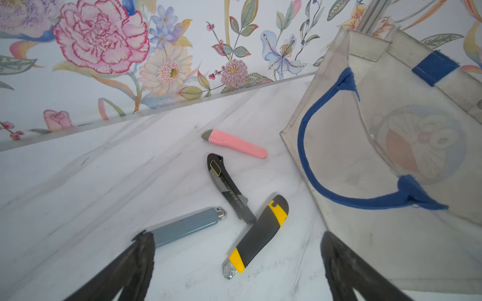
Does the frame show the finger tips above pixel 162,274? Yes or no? Yes.
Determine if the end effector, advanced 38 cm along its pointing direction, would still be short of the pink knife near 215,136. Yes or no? No.
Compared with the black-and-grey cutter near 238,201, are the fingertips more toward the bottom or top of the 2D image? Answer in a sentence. The fingertips are closer to the bottom edge than the black-and-grey cutter near 238,201.
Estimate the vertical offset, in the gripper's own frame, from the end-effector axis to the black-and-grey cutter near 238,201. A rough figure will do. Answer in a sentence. The up/down move of the end effector in its own frame that lines it up with the black-and-grey cutter near 238,201 is 14 cm down.
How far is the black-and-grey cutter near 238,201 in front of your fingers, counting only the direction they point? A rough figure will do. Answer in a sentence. The fingertips would draw level with the black-and-grey cutter near 238,201 after a forward move of 18 cm.
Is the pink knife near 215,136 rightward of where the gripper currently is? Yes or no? No.
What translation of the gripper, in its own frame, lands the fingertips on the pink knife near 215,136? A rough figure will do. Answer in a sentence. In the gripper's frame, the offset from the fingertips to the pink knife near 215,136 is 6 cm left, 7 cm down and 30 cm forward.
